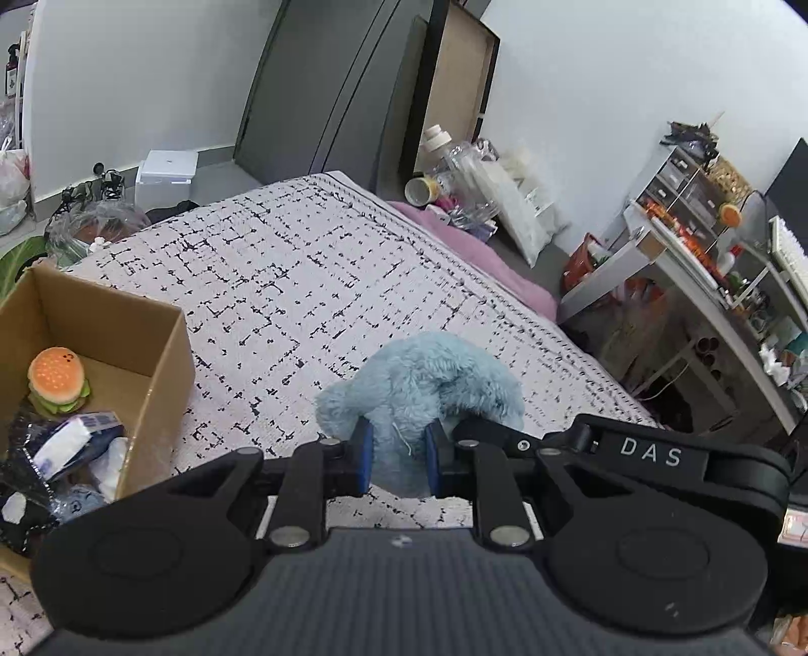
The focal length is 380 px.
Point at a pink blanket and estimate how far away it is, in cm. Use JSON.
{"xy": [481, 254], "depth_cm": 65.6}
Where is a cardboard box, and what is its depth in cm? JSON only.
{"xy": [130, 342], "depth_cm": 23.1}
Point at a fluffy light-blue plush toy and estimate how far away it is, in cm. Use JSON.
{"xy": [427, 377], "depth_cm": 14.2}
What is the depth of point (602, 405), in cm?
48.1
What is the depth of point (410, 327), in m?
0.43
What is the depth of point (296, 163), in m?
1.26
